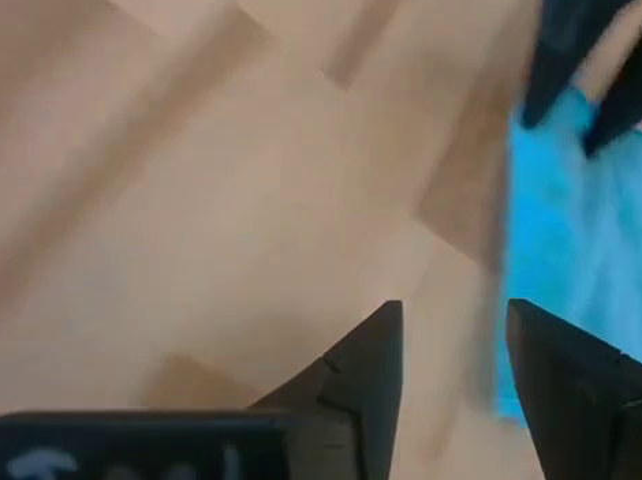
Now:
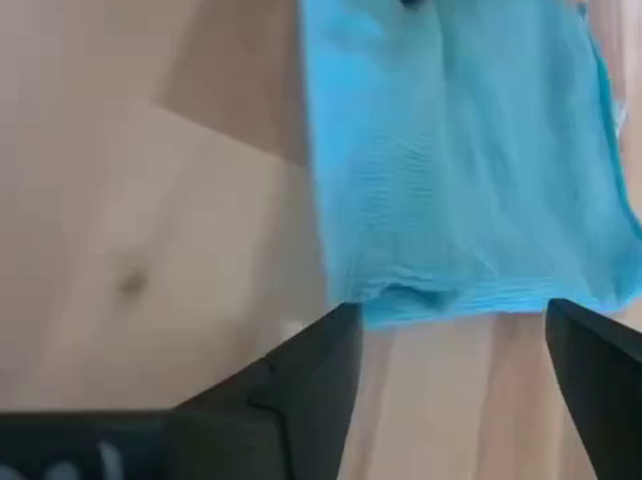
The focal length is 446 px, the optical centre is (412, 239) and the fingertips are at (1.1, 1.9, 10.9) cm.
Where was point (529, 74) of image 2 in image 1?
out of view
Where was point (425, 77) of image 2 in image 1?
[600, 223]
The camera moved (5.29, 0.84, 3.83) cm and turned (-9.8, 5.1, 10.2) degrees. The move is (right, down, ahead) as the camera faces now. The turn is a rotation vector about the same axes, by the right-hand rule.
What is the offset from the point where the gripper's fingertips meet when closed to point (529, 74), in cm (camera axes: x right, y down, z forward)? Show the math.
Same point in image 1: out of view, so can't triangulate
Depth ≈ 19.8 cm
Right of the camera = (x - centre x) * depth / focal length = (529 - 412) * 19.8 / 446 = 5.2 cm
Down from the camera = (y - centre y) * depth / focal length = (74 - 239) * 19.8 / 446 = -7.3 cm
From the fingertips = (right, down, depth) - fingertips = (5.2, -7.3, 19.8) - (1.1, 1.9, 10.9) = (4.1, -9.2, 8.9) cm
Is that point where the fingertips would close? no
